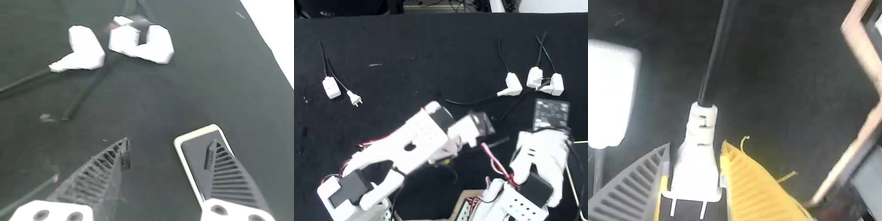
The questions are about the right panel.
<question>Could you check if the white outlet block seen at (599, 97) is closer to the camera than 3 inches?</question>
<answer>No.</answer>
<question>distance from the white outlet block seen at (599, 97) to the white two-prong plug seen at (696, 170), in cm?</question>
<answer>6.7 centimeters.</answer>
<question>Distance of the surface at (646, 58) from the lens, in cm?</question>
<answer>16.7 centimeters.</answer>
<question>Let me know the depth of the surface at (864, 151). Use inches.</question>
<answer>8.4 inches.</answer>
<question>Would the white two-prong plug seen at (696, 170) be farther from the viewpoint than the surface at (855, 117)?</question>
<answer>No.</answer>
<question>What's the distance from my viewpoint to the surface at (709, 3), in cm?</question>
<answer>15.8 centimeters.</answer>
